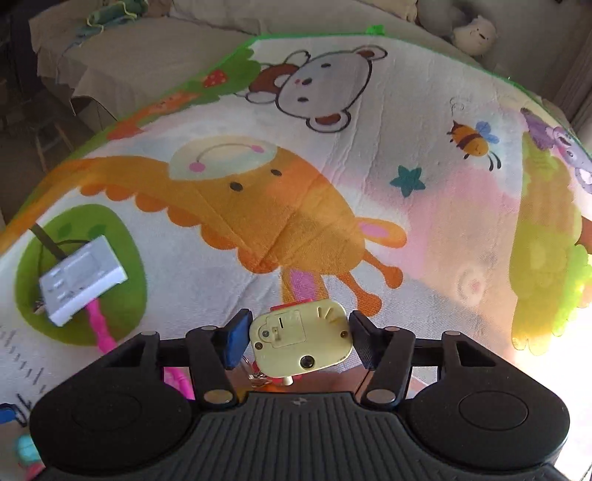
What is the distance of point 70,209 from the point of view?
8.47 inches

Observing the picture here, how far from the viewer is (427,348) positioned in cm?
8.2

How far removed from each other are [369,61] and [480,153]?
25.4cm

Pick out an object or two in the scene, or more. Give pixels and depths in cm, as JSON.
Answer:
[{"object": "cartoon play mat", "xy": [259, 207], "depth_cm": 28.1}, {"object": "pale yellow keychain toy", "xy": [300, 342], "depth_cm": 11.9}]

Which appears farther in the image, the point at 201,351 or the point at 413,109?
the point at 413,109

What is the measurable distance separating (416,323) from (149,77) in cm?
78.2

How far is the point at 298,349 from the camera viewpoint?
11.8 cm

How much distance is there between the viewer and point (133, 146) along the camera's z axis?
0.974 feet

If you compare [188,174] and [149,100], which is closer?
[188,174]

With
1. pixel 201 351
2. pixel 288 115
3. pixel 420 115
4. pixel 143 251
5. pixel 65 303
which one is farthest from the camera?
pixel 288 115

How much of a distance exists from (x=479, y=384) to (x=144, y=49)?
108.9 centimetres

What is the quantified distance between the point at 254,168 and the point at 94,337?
0.251 m

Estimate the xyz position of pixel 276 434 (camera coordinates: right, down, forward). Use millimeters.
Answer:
(-5, 36, 45)

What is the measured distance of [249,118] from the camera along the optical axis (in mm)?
418

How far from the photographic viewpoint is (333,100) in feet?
1.353

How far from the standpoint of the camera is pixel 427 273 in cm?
29.4

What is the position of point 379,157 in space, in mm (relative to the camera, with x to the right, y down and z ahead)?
(112, -127, 358)

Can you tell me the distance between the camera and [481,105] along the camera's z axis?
0.294m
